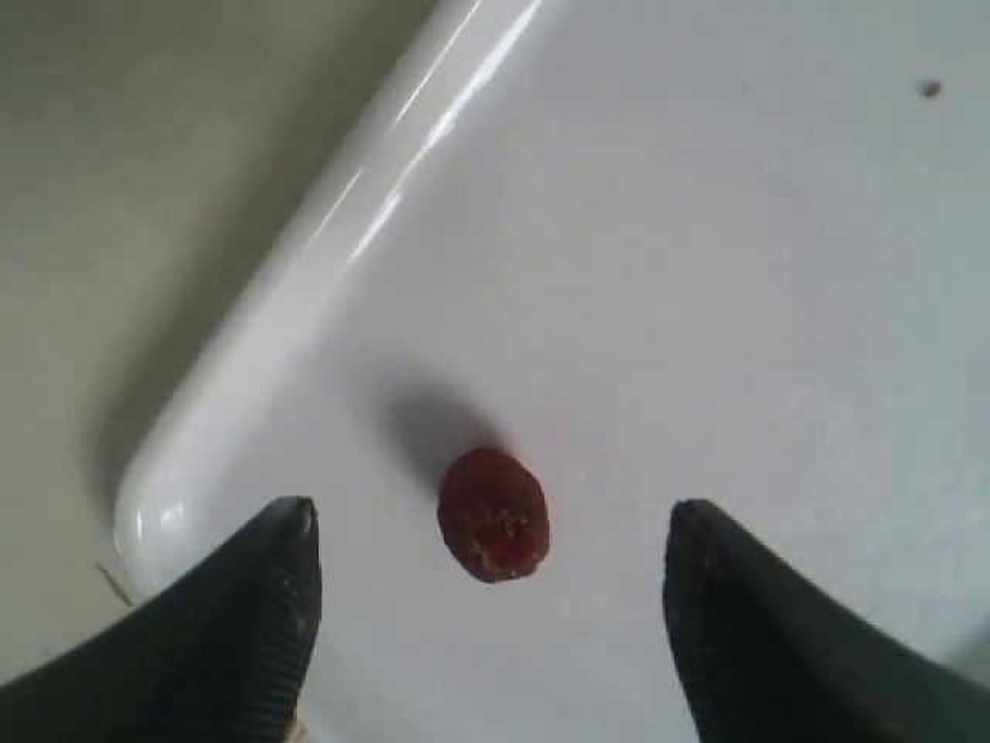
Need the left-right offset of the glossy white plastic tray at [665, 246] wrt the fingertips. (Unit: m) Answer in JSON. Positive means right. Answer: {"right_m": 0.04}
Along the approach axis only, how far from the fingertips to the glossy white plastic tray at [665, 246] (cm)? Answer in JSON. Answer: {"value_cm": 6}
